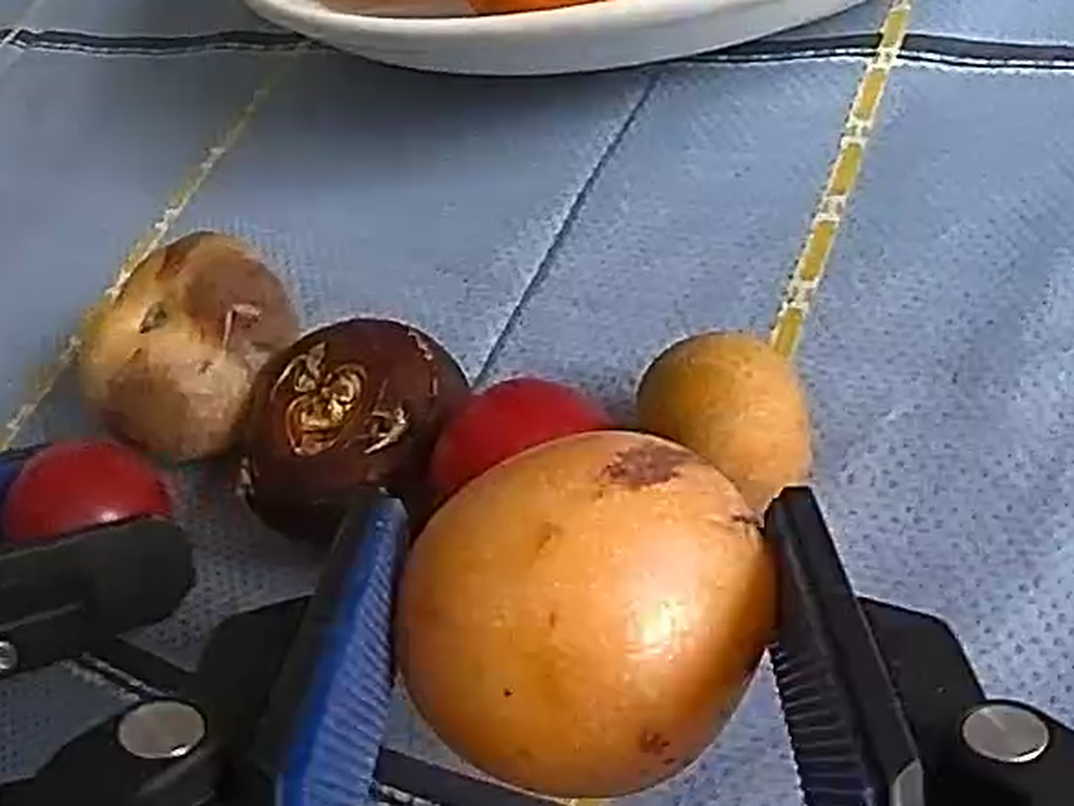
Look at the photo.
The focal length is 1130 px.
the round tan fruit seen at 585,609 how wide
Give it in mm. Around 35 mm
